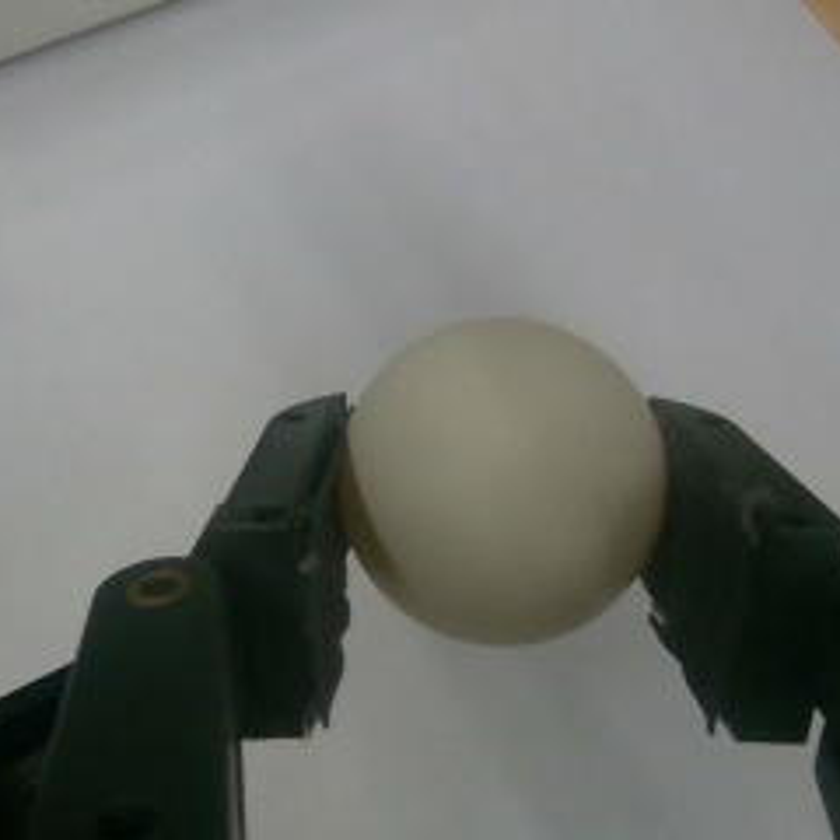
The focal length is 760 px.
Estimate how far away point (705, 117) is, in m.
0.318
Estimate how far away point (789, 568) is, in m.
0.071
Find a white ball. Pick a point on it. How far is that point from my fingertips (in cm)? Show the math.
Where the fingertips would meet: pixel (479, 463), depth: about 11.2 cm
White ball: pixel (505, 463), depth: about 8.1 cm
Ahead = object depth - fingertip depth = 8.1 - 11.2 = -3.1 cm
Right of the fingertips: about 0.0 cm
Down from the fingertips: about -0.2 cm
Straight-line distance = sqrt(ahead^2 + right^2 + down^2) = sqrt((-3.1)^2 + 0.0^2 + (-0.2)^2) = 3.1 cm
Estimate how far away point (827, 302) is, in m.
0.300
